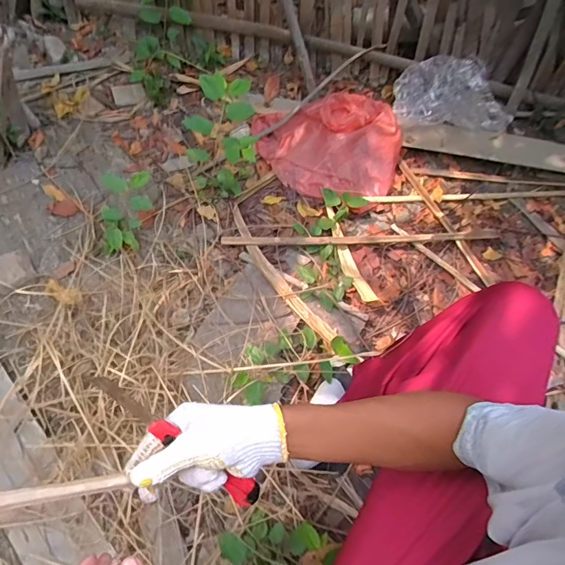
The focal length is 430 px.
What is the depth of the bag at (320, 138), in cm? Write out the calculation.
Edge pixels: (256, 144), (402, 144)
Real size ≈ 39.5 cm
Apparent size = 402 - 256 = 146 px
Distance = focal length * real size / apparent size = 430 * 39.5 / 146 = 116.3 cm
